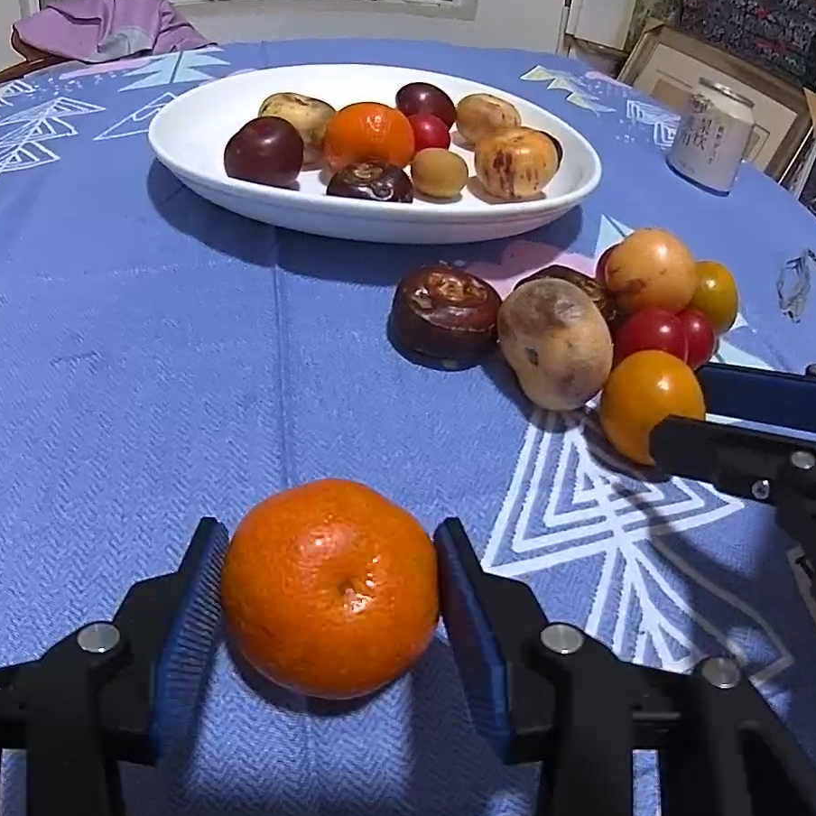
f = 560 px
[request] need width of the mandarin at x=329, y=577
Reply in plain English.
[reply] The width across the mandarin at x=329, y=577 works out to 4.3 centimeters.
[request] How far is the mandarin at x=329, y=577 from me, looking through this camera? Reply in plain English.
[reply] In this image, the depth of the mandarin at x=329, y=577 is roughly 9.9 centimeters.
